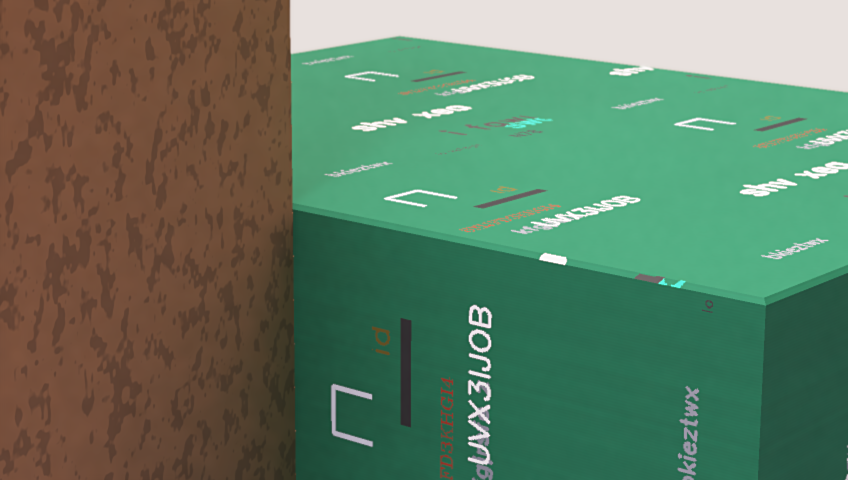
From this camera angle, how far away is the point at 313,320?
337mm

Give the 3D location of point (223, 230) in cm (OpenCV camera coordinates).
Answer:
(-3.0, -0.1, 30.9)

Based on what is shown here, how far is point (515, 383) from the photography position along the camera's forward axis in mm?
311

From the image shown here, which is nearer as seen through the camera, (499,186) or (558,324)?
(558,324)

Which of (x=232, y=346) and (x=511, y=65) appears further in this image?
(x=511, y=65)

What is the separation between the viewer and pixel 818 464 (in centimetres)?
29.9

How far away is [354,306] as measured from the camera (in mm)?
330

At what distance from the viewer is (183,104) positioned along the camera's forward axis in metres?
0.29

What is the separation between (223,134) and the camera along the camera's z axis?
30.6 cm

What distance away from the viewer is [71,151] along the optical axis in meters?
0.26

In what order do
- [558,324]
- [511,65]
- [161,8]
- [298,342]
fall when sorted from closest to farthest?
[161,8]
[558,324]
[298,342]
[511,65]

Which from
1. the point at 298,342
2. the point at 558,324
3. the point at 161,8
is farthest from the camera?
the point at 298,342

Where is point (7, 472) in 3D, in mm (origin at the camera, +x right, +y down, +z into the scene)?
(-51, 29, 252)

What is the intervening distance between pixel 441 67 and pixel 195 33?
0.598 ft

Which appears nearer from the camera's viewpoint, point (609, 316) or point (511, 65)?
point (609, 316)

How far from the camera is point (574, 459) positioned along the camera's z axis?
0.31m

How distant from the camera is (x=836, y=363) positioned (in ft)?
0.98

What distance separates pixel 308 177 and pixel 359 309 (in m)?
0.04

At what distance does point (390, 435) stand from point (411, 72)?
0.15 m

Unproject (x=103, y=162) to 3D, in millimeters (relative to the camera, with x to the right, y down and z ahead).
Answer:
(-42, -10, 270)

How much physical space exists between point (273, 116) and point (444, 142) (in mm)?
68

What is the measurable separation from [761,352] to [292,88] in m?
0.18

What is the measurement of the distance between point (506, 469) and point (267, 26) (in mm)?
78
